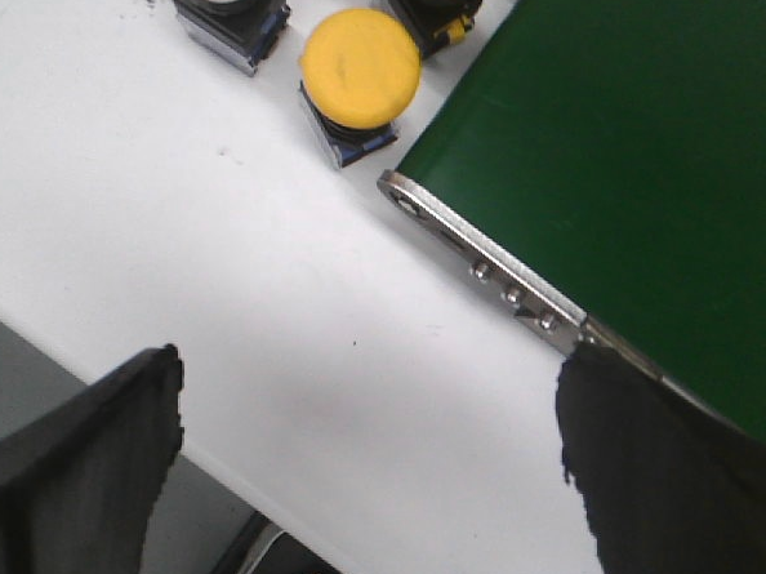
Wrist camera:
Give the vertical distance between the gripper's pointing direction and the yellow button located at <361, 56> in the hand-mounted camera view. Answer in a sentence.
Move 2.3 inches up.
Given the gripper's current pointing direction, how far ahead of the fingertips is the yellow button located at <361, 56>? Tell me briefly.
Still 4.4 inches.
distance left right from fingers to the yellow button located at <361, 56>? Answer in a sentence.
My estimate is 0.1 inches left.
